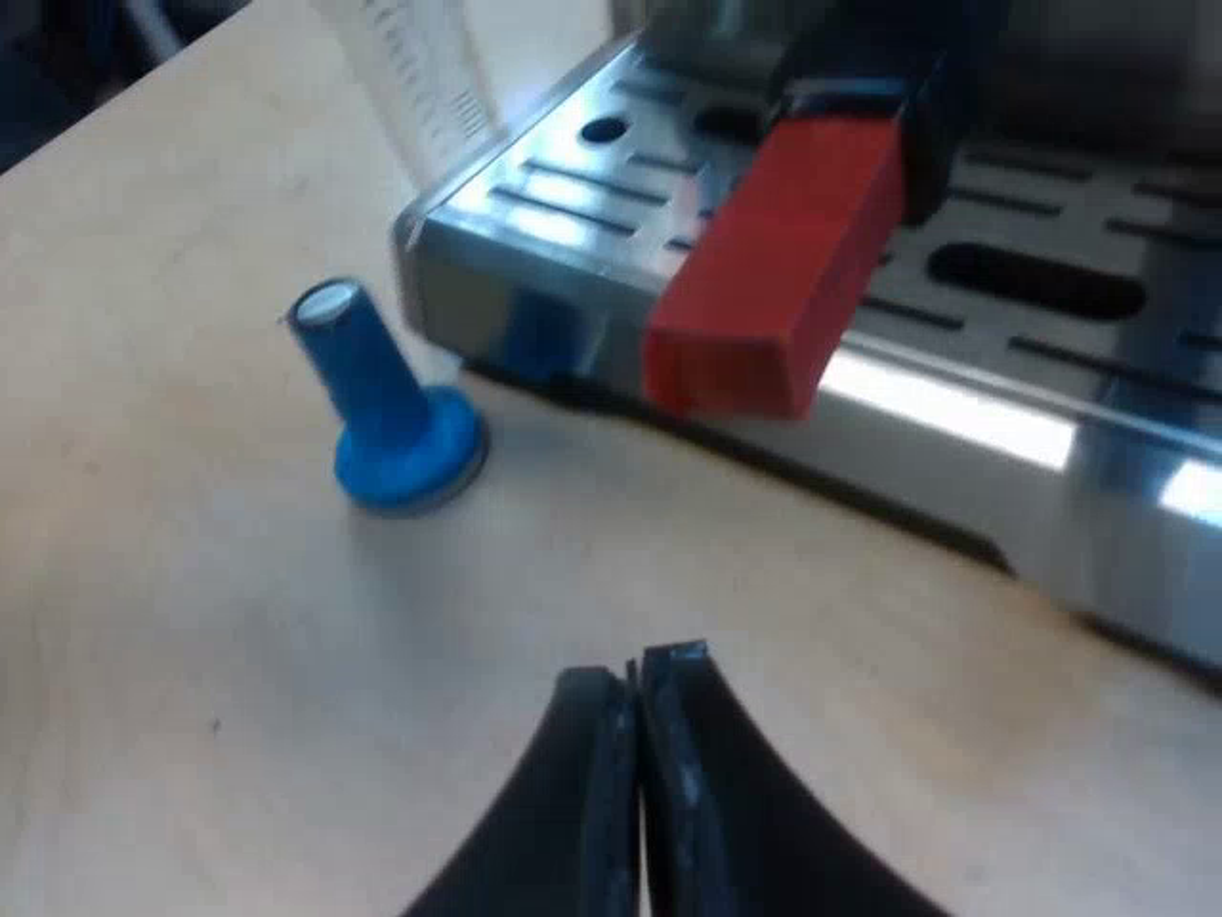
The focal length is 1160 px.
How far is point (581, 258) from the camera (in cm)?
35.2
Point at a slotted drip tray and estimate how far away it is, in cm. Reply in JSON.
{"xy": [991, 413], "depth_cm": 26.9}
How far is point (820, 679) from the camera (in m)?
0.298
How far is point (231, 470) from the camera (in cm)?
42.0
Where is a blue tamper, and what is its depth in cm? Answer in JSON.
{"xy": [384, 413], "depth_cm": 36.4}
